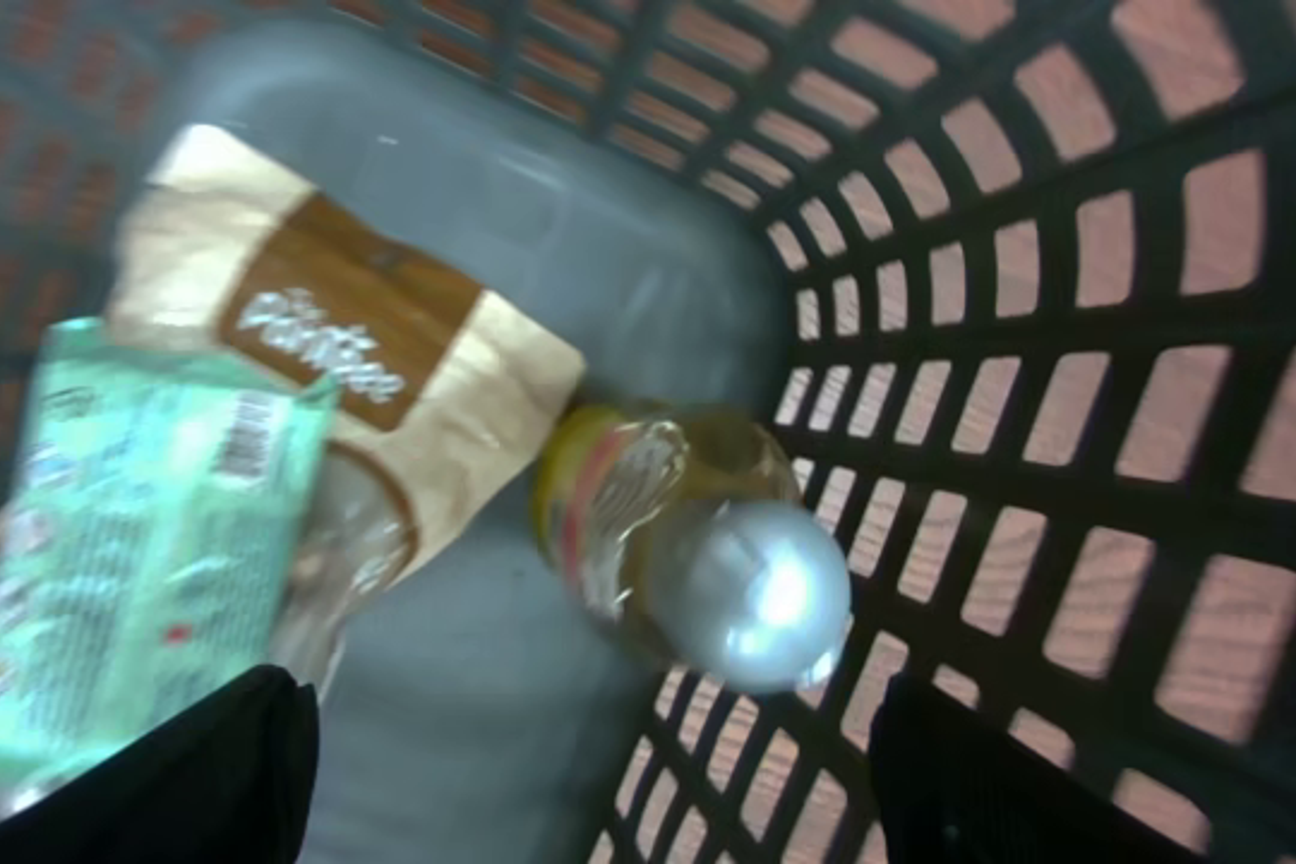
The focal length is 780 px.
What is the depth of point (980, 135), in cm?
17.5
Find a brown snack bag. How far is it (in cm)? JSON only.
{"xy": [258, 277], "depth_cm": 25.7}
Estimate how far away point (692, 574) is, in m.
0.130
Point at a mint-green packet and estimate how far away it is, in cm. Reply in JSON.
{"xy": [169, 459], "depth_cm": 22.7}
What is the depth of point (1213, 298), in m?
0.133
